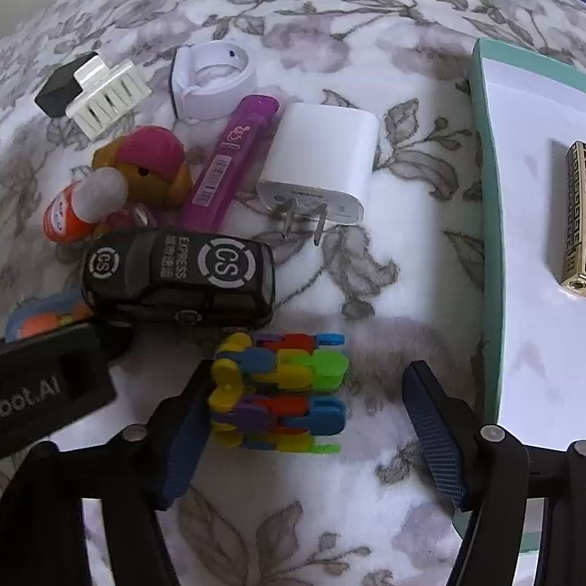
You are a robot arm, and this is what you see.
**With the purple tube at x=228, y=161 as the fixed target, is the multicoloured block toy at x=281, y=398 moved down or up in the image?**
up

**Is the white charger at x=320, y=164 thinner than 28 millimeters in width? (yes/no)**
no

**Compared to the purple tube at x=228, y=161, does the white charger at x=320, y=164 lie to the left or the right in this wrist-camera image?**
right

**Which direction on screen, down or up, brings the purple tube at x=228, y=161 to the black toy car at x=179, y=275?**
down

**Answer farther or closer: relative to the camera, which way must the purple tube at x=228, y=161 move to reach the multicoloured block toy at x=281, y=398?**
closer

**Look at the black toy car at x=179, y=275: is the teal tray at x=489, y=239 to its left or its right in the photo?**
right

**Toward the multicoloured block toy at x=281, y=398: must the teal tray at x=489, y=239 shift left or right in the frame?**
left

